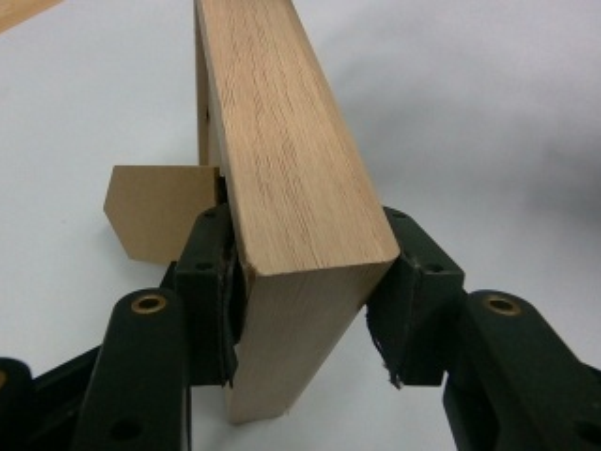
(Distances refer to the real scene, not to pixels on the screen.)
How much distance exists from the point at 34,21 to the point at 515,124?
378 mm

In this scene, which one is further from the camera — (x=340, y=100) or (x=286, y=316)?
(x=340, y=100)

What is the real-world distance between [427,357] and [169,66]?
0.287 metres

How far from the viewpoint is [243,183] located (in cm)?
6.7

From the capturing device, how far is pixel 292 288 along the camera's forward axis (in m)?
0.064

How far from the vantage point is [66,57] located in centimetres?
29.3

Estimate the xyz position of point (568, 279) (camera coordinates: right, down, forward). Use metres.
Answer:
(0.131, 0.026, 0.213)

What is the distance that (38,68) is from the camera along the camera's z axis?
28.3 cm

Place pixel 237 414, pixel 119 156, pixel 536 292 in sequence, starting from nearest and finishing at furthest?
pixel 237 414
pixel 536 292
pixel 119 156

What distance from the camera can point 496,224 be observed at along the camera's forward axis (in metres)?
0.229

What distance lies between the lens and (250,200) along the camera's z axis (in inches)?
2.57

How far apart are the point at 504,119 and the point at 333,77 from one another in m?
0.116

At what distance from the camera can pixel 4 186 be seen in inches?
8.67

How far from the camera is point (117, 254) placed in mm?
200

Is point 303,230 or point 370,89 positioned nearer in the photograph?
point 303,230

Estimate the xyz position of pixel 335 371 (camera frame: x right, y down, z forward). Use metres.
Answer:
(0.014, 0.063, 0.177)

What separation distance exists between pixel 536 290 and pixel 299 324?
0.574 ft
